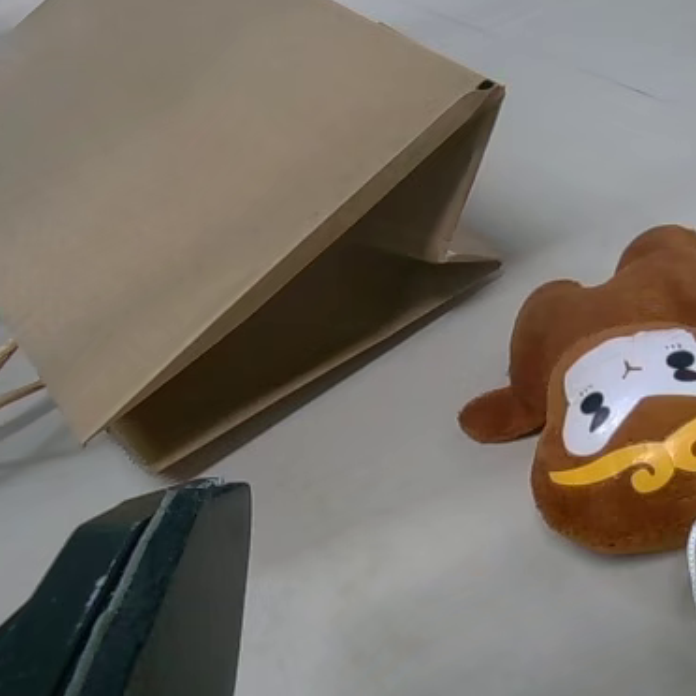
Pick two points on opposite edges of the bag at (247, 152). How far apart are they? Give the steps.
Real size ≈ 14.3 cm
Opposite edges: (10, 332), (401, 36)
Apparent size = sqrt((401 - 10)^2 + (332 - 36)^2) = 490 px
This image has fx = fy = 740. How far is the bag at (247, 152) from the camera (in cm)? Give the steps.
Depth = focal length * real size / apparent size = 740 * 14.3 / 490 = 21.6 cm
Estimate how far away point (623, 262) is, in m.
0.213
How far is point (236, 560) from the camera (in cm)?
9.2
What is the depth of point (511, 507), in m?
0.189
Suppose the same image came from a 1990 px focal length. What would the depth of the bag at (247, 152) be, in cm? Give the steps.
Depth = focal length * real size / apparent size = 1990 * 14.3 / 490 = 58.1 cm
